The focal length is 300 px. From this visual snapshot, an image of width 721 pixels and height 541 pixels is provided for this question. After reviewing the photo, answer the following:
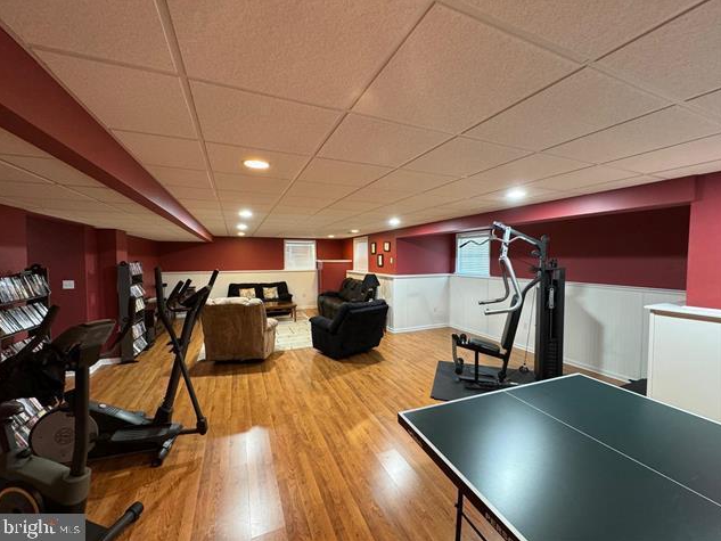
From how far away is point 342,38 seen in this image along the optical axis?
85cm

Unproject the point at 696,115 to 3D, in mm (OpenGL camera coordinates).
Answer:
(1498, 690, -1313)

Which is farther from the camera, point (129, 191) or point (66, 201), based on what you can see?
point (66, 201)

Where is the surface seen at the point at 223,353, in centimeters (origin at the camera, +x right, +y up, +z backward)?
(-193, -117, -419)

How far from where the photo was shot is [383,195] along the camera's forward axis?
296cm

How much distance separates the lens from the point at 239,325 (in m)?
4.11

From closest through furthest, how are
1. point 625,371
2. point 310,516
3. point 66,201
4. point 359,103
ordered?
point 359,103 → point 310,516 → point 66,201 → point 625,371

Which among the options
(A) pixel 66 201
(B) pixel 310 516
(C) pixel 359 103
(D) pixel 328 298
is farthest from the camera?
(D) pixel 328 298

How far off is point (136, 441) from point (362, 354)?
9.89 feet

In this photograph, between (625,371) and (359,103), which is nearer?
(359,103)

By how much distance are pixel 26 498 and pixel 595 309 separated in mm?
5200

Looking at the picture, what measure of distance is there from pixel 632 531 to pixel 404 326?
17.4 ft

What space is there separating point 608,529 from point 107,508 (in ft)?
8.21

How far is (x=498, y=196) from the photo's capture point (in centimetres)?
307

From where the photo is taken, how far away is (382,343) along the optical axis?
5.29 metres

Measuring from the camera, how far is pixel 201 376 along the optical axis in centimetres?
384

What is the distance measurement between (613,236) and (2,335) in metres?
6.22

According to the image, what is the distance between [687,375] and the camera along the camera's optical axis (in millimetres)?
2300

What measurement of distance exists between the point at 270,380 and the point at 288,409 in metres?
0.80

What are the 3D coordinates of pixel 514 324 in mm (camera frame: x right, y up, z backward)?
(1762, -612, -3384)

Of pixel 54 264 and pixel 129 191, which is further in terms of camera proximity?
pixel 54 264

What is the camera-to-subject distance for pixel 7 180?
1.77 m

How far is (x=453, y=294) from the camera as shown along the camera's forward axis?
20.8ft
